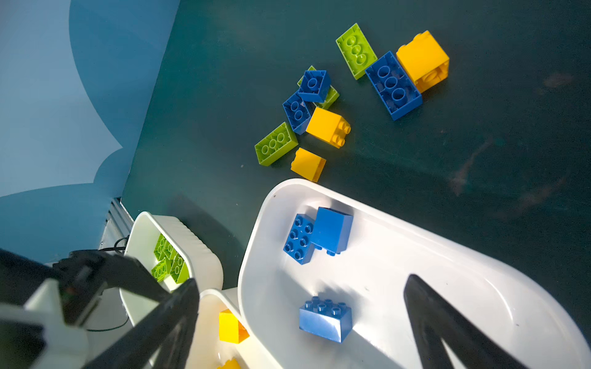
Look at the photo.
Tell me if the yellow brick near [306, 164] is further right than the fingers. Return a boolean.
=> True
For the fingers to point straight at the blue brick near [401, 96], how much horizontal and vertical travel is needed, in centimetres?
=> Right: 11 centimeters / up: 6 centimeters.
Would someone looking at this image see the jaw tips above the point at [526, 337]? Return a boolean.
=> True.
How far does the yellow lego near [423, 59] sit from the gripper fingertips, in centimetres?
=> 22 centimeters.
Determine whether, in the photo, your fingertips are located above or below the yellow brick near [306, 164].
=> Below.
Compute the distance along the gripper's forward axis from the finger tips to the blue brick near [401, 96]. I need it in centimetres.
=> 17 centimeters.
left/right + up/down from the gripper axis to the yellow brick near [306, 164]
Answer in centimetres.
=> Right: 2 centimeters / down: 3 centimeters.
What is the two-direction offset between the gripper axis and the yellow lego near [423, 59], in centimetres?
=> Right: 12 centimeters / up: 9 centimeters.
